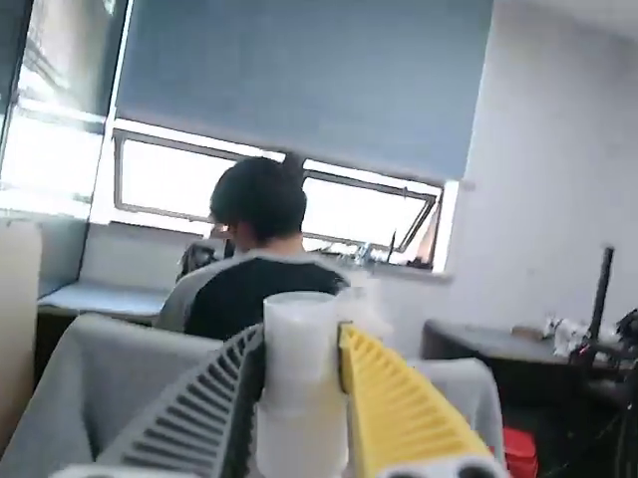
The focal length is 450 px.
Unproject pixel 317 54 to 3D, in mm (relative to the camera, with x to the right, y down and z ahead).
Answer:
(-16, -950, 2300)

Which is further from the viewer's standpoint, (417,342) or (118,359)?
(417,342)

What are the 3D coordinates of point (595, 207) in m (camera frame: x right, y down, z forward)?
(1.631, -0.195, 2.681)

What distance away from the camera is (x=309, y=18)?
228.3 cm

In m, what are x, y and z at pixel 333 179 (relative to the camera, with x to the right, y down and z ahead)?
(0.068, -0.322, 2.385)

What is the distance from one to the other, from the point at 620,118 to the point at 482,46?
3.252ft

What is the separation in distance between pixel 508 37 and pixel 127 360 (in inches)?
106.21

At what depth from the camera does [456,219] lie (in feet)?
8.320

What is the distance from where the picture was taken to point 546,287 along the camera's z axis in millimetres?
2642

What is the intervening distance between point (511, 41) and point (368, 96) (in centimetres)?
91.8

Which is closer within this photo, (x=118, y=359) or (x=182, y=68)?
(x=118, y=359)

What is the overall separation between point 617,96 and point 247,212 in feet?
9.084

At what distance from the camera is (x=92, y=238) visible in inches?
89.82

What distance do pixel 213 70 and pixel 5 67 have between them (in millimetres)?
1178

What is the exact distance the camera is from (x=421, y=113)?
2412 millimetres

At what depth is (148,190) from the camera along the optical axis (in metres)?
2.307

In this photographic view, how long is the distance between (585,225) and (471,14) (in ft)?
4.536

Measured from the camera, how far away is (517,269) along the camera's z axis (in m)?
2.613

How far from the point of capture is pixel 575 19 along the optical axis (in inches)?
102.73

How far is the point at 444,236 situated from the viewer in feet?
8.306
